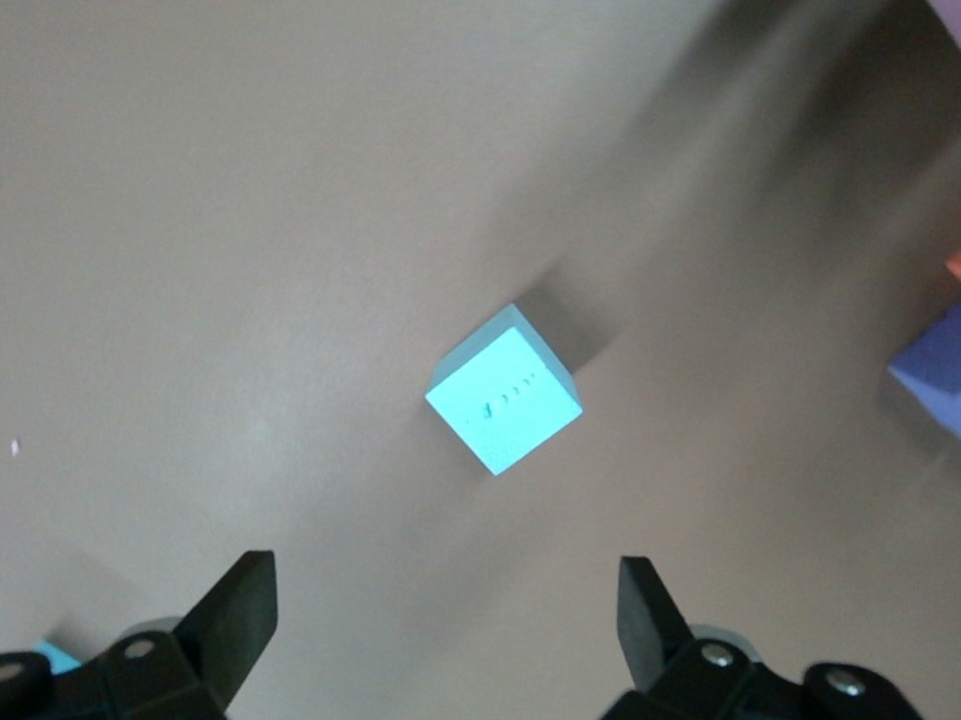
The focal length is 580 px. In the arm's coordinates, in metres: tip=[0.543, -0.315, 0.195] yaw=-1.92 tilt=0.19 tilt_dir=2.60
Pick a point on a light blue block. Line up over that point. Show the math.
Light blue block: at (503, 390)
Spot straight below the gripper: (474, 412)
Error right in the picture ≈ 0.015 m
Error up in the picture ≈ 0.012 m
Picture right, in the arm's axes = (cos(yaw), sin(yaw)) = (cos(-1.92), sin(-1.92)) = (-0.342, -0.940)
Picture up, in the arm's axes = (-sin(yaw), cos(yaw)) = (0.940, -0.342)
Move = error right × picture right + error up × picture up = 0.015 × (-0.342, -0.940) + 0.012 × (0.940, -0.342) = (0.006, -0.018) m
Goal = tip + move = (0.543, -0.315) + (0.006, -0.018) = (0.549, -0.333) m
Distance to move = √(0.006² + (-0.018)²) = 0.019 m
Already lined up (within 0.02 m)? 0.019 < 0.02, so yes
